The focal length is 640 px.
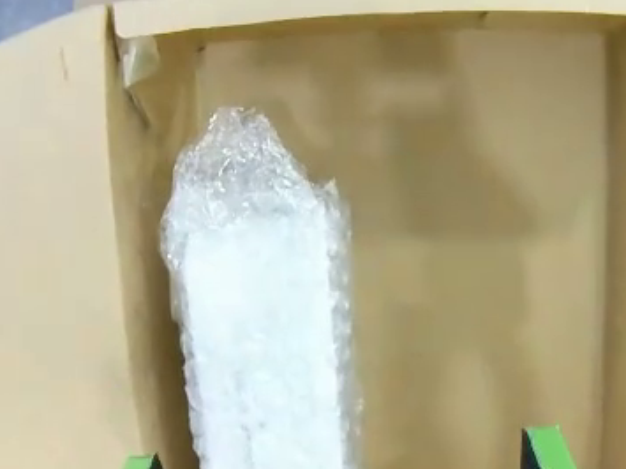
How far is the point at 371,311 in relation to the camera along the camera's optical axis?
27.5cm

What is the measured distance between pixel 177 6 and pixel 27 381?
147 mm

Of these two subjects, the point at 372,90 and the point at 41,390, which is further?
the point at 372,90

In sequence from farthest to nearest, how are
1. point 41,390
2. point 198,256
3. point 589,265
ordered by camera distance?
point 589,265 → point 41,390 → point 198,256

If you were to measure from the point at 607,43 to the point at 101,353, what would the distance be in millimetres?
237

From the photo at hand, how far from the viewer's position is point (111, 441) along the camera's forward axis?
8.17 inches

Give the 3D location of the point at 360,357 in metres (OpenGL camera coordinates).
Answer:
(0.021, -0.054, -0.278)

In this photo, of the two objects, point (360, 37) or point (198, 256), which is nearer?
point (198, 256)

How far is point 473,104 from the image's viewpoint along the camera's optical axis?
10.25 inches

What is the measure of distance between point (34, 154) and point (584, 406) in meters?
0.25

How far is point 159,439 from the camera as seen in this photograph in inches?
8.28

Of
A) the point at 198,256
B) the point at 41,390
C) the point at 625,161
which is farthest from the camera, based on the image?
the point at 625,161

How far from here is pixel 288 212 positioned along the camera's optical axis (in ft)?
0.65

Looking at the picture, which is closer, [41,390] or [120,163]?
[120,163]

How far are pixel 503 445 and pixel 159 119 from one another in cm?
20.6

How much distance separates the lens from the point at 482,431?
0.28 metres

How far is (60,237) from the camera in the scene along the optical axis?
0.20 meters

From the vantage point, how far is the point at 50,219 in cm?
20.7

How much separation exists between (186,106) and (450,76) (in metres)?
0.11

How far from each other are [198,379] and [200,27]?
0.367ft

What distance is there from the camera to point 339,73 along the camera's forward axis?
26.4 cm

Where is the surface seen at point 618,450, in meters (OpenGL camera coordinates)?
(0.134, -0.093, -0.248)

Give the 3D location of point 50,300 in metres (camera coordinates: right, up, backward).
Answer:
(-0.092, -0.022, -0.211)
